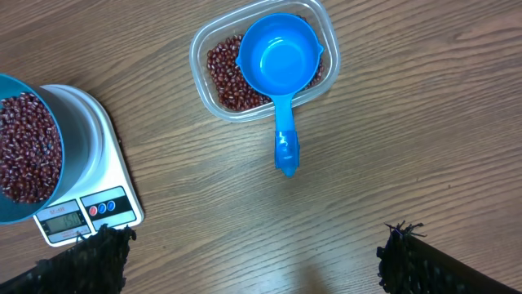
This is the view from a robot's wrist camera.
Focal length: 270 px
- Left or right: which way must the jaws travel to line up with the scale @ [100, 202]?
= left
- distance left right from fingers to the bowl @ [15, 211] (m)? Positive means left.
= 0.290
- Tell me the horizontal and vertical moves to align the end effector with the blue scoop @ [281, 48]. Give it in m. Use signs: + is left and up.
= -0.026, 0.045
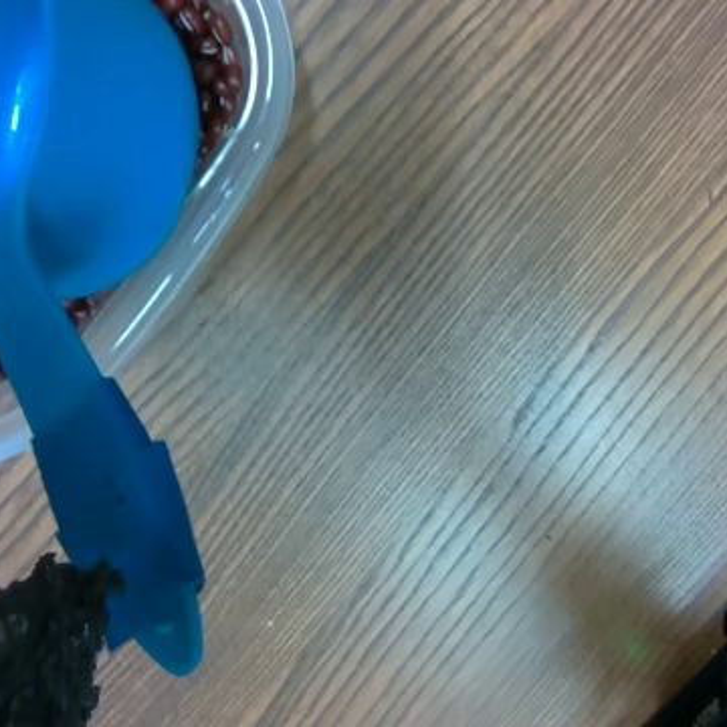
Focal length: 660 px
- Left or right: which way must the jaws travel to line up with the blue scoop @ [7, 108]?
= left
